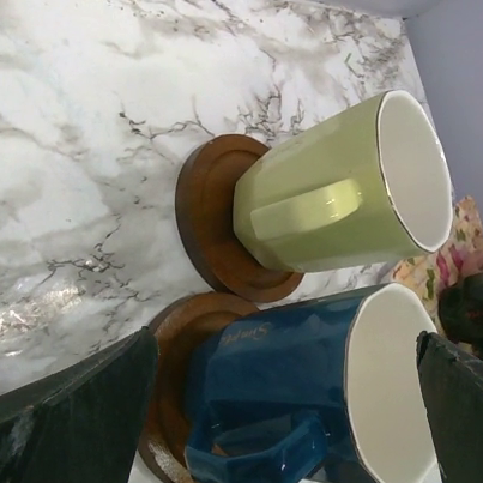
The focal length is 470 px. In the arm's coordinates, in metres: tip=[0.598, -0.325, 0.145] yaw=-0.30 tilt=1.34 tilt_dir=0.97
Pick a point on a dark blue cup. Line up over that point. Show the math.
Dark blue cup: pixel (303, 391)
Where the gripper would land: (102, 373)
Gap right in the picture ≈ 0.027 m
Gap up in the picture ≈ -0.012 m
Picture right, in the arm's axes = (cos(yaw), sin(yaw)) = (cos(-0.30), sin(-0.30)) = (0.955, -0.296)
Picture up, in the arm's axes = (-sin(yaw), cos(yaw)) = (0.296, 0.955)
Move = gap right × picture right + gap up × picture up = 0.027 × (0.955, -0.296) + (-0.012) × (0.296, 0.955) = (0.022, -0.019) m
New position = tip + move = (0.598, -0.325) + (0.022, -0.019) = (0.620, -0.344) m
Length of the move = √(0.022² + (-0.019)²) = 0.029 m
Lined up already (within 0.02 m)? 0.029 ≥ 0.02, so no
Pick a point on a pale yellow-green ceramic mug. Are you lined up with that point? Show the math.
Pale yellow-green ceramic mug: pixel (354, 193)
Where the gripper would land: (102, 373)
Gap right in the picture ≈ 0.047 m
Gap up in the picture ≈ 0.074 m
Picture right, in the arm's axes = (cos(yaw), sin(yaw)) = (cos(-0.30), sin(-0.30)) = (0.955, -0.296)
Picture up, in the arm's axes = (-sin(yaw), cos(yaw)) = (0.296, 0.955)
Move = gap right × picture right + gap up × picture up = 0.047 × (0.955, -0.296) + 0.074 × (0.296, 0.955) = (0.067, 0.057) m
New position = tip + move = (0.598, -0.325) + (0.067, 0.057) = (0.665, -0.268) m
Length of the move = √(0.067² + 0.057²) = 0.088 m
Lined up (within 0.02 m)? 0.088 ≥ 0.02, so no
